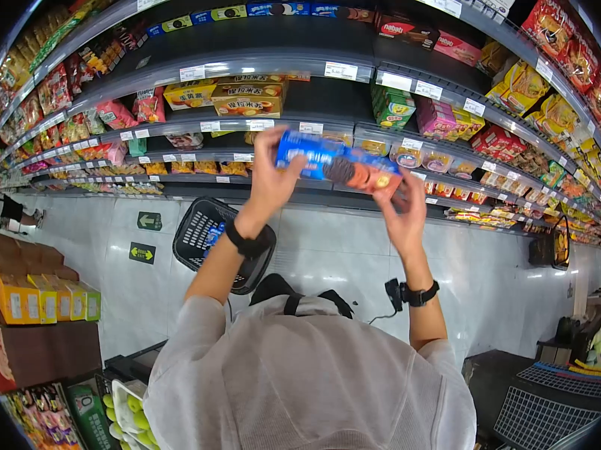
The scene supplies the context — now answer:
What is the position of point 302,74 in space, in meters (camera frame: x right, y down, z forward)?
(0.006, -0.590, 0.767)

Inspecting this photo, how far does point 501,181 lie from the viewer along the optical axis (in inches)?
38.28

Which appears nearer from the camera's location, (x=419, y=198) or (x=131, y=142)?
(x=419, y=198)

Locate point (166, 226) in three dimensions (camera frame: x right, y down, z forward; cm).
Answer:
(-108.6, 1.4, 164.7)

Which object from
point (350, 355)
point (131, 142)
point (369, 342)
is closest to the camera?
point (350, 355)

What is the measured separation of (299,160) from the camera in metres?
0.324

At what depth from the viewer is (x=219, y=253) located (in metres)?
0.382

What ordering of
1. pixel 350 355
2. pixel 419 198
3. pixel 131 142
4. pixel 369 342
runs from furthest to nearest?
pixel 131 142 > pixel 419 198 > pixel 369 342 > pixel 350 355

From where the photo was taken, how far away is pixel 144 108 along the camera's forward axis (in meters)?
0.690

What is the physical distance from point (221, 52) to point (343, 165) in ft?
1.760

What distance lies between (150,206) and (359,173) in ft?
6.174

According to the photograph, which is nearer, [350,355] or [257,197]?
[350,355]

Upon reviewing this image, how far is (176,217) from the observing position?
64.75 inches

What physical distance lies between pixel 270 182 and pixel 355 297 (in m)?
1.396

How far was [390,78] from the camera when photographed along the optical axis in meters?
0.487

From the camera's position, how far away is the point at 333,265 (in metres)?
1.581

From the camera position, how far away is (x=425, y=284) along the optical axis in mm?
380

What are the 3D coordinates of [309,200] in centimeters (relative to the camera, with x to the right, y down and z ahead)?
(6.1, -16.0, 150.4)

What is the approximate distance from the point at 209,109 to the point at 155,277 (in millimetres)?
1388

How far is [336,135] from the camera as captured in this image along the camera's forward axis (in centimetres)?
91.5

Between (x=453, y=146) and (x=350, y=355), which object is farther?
(x=453, y=146)

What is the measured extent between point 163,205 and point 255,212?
1652 mm

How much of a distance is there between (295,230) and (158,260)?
1128 mm
